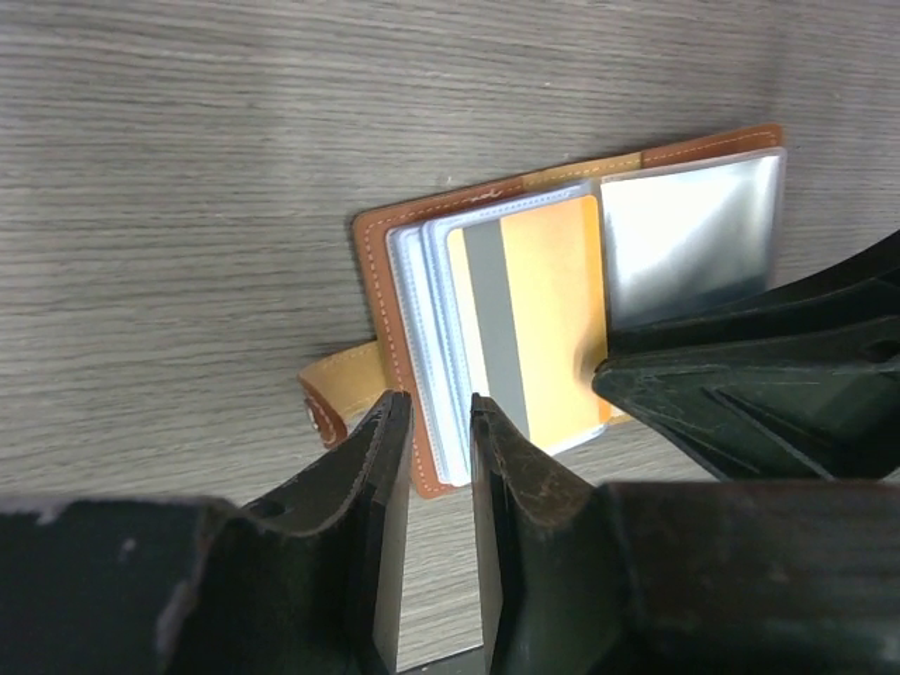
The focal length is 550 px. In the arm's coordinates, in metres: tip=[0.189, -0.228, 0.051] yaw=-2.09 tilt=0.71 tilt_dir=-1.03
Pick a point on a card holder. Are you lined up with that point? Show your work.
Card holder: at (342, 383)
Going straight down, the gripper lands at: (401, 372)
Error right in the image ≈ -0.019 m
Error up in the image ≈ -0.001 m
Image right, in the arm's axes = (cos(yaw), sin(yaw)) = (cos(-2.09), sin(-2.09)) = (-0.496, -0.868)
Image up, in the arm's axes = (-sin(yaw), cos(yaw)) = (0.868, -0.496)
Move = error right × image right + error up × image up = -0.019 × (-0.496, -0.868) + (-0.001) × (0.868, -0.496) = (0.009, 0.017) m
Goal = tip + move = (0.189, -0.228) + (0.009, 0.017) = (0.198, -0.211) m
Length of the move = √(0.009² + 0.017²) = 0.019 m
Lined up (within 0.02 m)? 0.019 < 0.02, so yes
